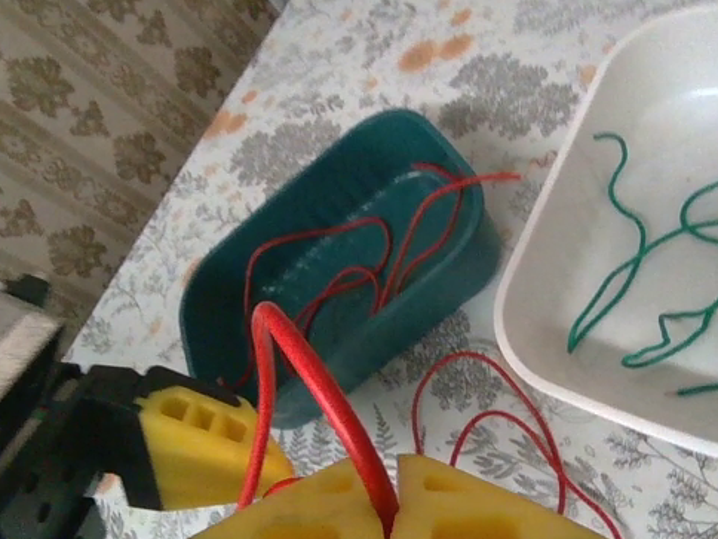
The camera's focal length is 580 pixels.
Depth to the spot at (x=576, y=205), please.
The depth is 0.339 m.
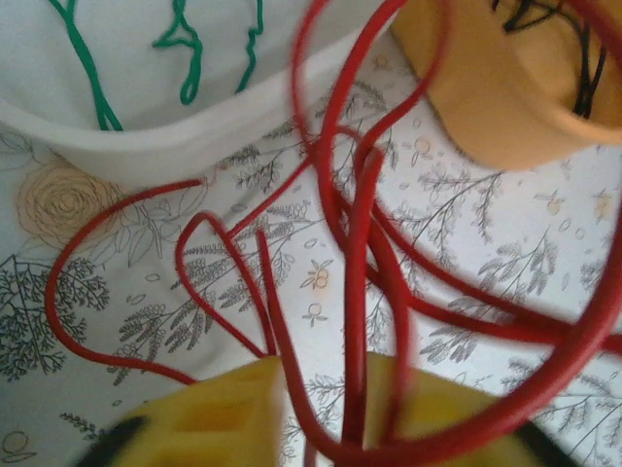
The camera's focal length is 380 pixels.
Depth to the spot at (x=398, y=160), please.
The depth is 0.203 m.
